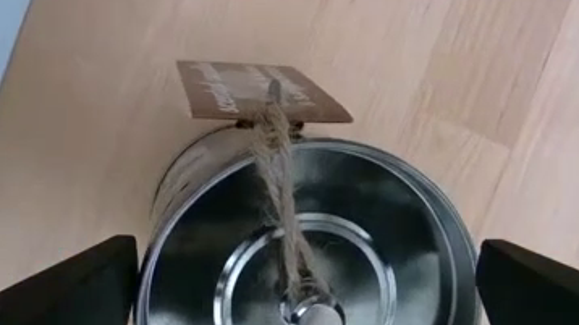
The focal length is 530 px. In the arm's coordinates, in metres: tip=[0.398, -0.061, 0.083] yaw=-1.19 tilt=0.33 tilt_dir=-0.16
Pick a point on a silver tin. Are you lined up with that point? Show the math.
Silver tin: at (300, 301)
Where the gripper would land: (300, 255)
Offset right in the image ≈ -0.001 m
Offset up in the image ≈ -0.009 m
Image right, in the arm's axes = (cos(yaw), sin(yaw)) = (cos(-1.19), sin(-1.19)) = (0.372, -0.928)
Image up, in the arm's axes = (-sin(yaw), cos(yaw)) = (0.928, 0.372)
Move = offset right × image right + offset up × image up = -0.001 × (0.372, -0.928) + (-0.009) × (0.928, 0.372) = (-0.009, -0.002) m
Goal = tip + move = (0.398, -0.061) + (-0.009, -0.002) = (0.389, -0.063) m
Distance to move = √((-0.009)² + (-0.002)²) = 0.009 m
Lined up (within 0.02 m)? 0.009 < 0.02, so yes
